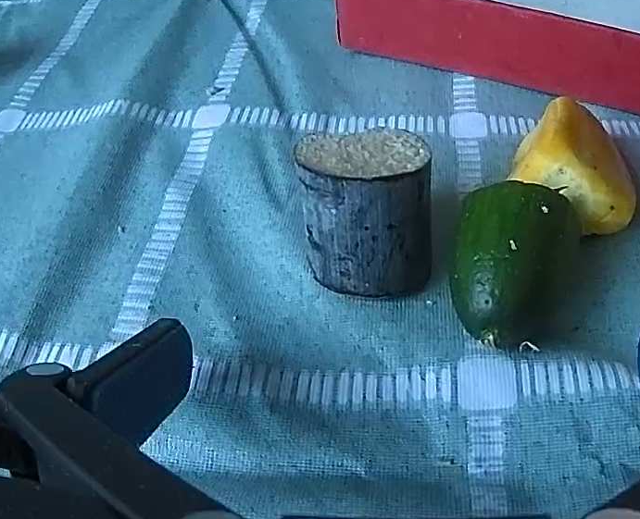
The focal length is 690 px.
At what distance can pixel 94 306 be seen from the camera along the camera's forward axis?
0.187 m

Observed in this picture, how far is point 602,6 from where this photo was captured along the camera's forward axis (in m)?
0.281

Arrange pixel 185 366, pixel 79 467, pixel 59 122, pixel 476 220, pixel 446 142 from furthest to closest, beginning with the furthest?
pixel 59 122 > pixel 446 142 > pixel 476 220 > pixel 185 366 > pixel 79 467

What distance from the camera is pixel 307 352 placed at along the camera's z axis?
17.3 cm

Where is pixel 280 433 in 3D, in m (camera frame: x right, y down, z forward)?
(-0.010, 0.040, 0.157)

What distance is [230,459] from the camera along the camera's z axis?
153 millimetres

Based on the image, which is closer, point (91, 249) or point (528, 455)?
point (528, 455)

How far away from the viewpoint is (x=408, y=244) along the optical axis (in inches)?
6.81

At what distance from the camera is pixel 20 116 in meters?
0.257

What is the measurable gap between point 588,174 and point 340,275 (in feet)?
0.231

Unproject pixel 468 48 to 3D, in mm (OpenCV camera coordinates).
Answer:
(53, -77, 240)

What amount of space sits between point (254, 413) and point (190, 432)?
0.016 metres

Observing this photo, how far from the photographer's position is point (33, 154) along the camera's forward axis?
239 millimetres

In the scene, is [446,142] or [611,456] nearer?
[611,456]

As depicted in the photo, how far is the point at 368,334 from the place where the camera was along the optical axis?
17.3 centimetres

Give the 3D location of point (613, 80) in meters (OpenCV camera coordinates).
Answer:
(0.102, -0.061, 0.221)

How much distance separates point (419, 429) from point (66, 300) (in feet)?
0.338

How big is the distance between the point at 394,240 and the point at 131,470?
107mm

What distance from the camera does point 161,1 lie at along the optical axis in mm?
311

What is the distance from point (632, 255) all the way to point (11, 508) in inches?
6.75

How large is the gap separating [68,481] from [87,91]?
218 mm

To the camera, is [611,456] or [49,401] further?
[611,456]

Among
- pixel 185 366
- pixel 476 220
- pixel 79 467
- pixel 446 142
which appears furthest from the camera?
pixel 446 142
